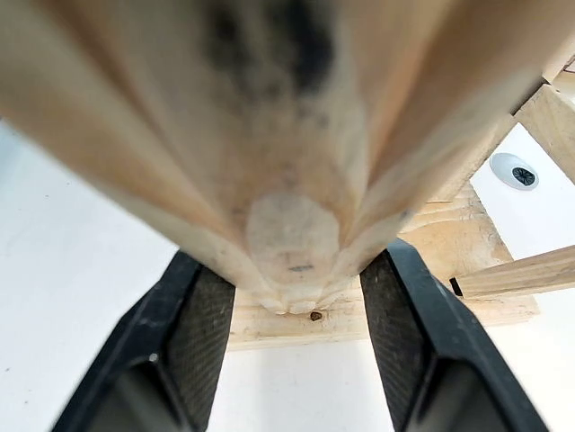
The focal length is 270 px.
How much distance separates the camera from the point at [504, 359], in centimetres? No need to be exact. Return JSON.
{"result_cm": 5}
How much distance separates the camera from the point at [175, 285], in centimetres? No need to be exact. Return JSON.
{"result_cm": 6}
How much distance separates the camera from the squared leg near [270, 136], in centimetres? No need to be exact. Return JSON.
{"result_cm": 4}
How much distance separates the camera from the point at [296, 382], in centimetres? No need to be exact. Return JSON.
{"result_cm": 17}
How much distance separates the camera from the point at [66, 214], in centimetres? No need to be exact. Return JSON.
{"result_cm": 22}
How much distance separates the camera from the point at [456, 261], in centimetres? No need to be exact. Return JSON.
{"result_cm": 20}
